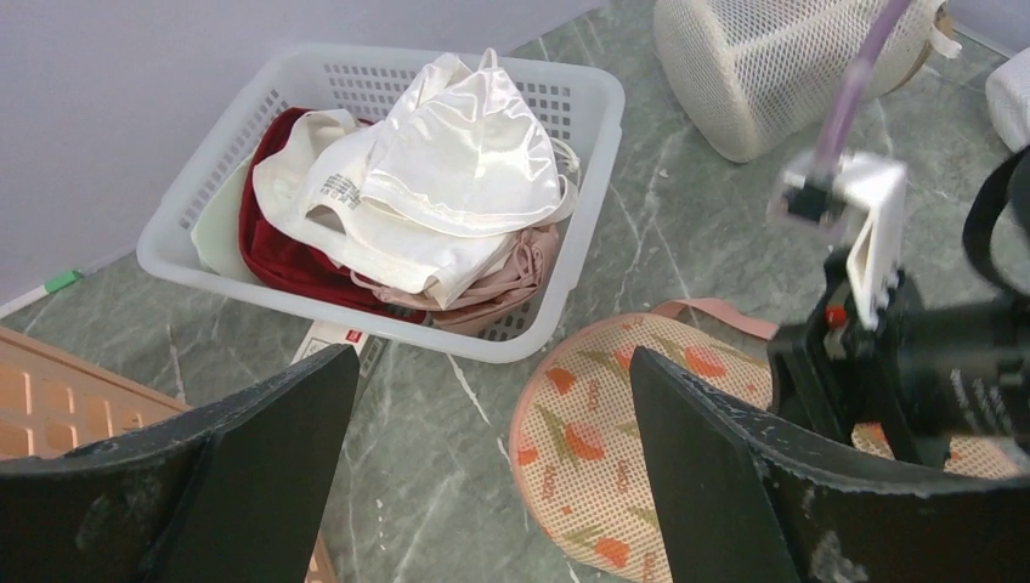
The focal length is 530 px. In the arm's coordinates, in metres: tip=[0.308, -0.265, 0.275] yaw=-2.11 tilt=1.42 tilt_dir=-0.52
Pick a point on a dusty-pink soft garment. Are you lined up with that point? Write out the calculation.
Dusty-pink soft garment: pixel (516, 275)
Going straight down, the gripper lands at: (553, 492)
Gap right in the picture ≈ -0.023 m
Gap up in the picture ≈ 0.161 m
Picture right, in the arm's axes = (cos(yaw), sin(yaw)) = (cos(-2.11), sin(-2.11)) = (-0.513, -0.858)
Picture up, in the arm's axes = (-sin(yaw), cos(yaw)) = (0.858, -0.513)
Move = gap right × picture right + gap up × picture up = -0.023 × (-0.513, -0.858) + 0.161 × (0.858, -0.513) = (0.150, -0.063) m
Target = tip + move = (0.308, -0.265) + (0.150, -0.063) = (0.458, -0.328) m
Length of the move = √(0.150² + (-0.063)²) = 0.163 m
Lined up (within 0.02 m)? 0.163 ≥ 0.02, so no
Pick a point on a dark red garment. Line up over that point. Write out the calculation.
Dark red garment: pixel (273, 237)
Going straight down, the gripper lands at: (553, 492)
Gap right in the picture ≈ -0.237 m
Gap up in the picture ≈ 0.213 m
Picture right, in the arm's axes = (cos(yaw), sin(yaw)) = (cos(-2.11), sin(-2.11)) = (-0.513, -0.858)
Picture up, in the arm's axes = (-sin(yaw), cos(yaw)) = (0.858, -0.513)
Move = gap right × picture right + gap up × picture up = -0.237 × (-0.513, -0.858) + 0.213 × (0.858, -0.513) = (0.304, 0.094) m
Target = tip + move = (0.308, -0.265) + (0.304, 0.094) = (0.612, -0.171) m
Length of the move = √(0.304² + 0.094²) = 0.318 m
Lined up before moving (within 0.02 m)? 0.318 ≥ 0.02, so no
